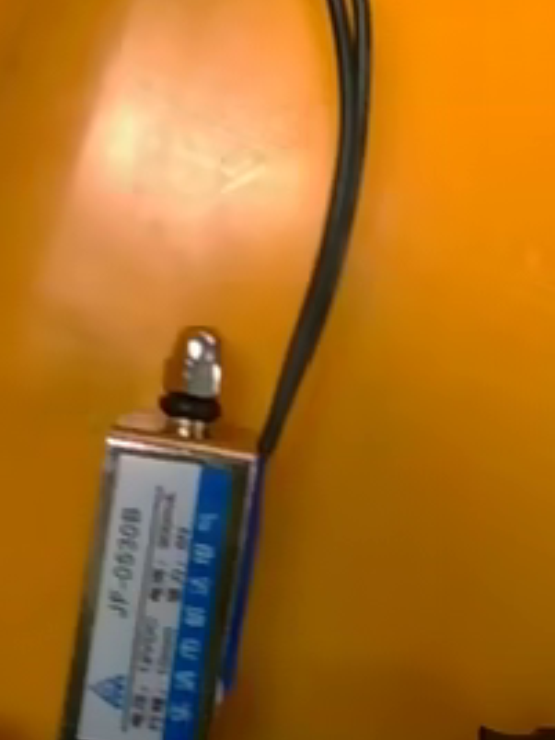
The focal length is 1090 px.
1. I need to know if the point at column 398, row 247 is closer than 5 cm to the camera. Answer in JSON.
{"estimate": false}
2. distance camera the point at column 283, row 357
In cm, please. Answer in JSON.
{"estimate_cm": 11.2}
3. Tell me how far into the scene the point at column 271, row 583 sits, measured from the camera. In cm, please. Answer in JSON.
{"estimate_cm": 11.2}
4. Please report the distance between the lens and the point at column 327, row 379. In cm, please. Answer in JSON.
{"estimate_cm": 11.2}
